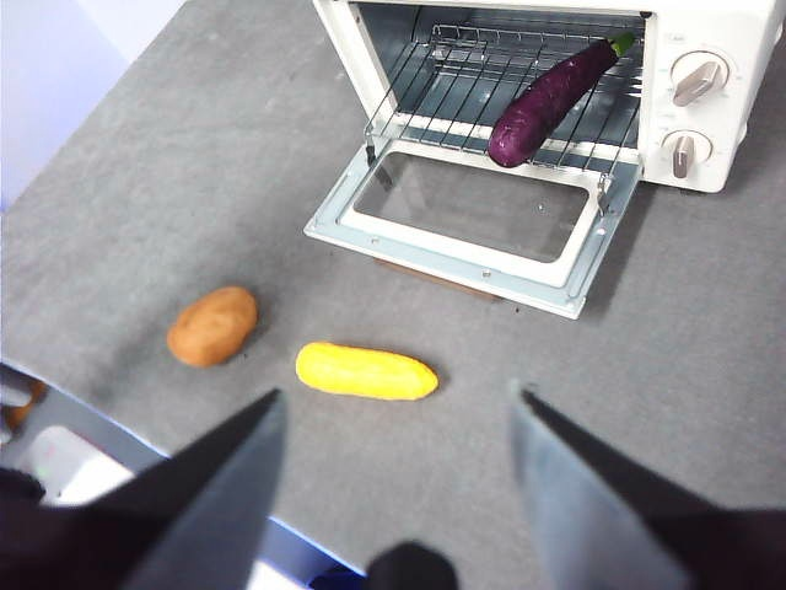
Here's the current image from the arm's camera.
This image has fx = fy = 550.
After a pan to centre the eggplant seen at 533,116 that stops halfway, on which side of centre does the eggplant seen at 533,116 remain, left or right?
Right
After a left-right flip of the picture, where would the eggplant seen at 533,116 sit relative to the rounded orange-brown vegetable seen at 211,328: left or right?
Left
If this image were projected onto a see-through screen, is the rounded orange-brown vegetable seen at 211,328 on the left or right for viewers on the projector's side?
Left
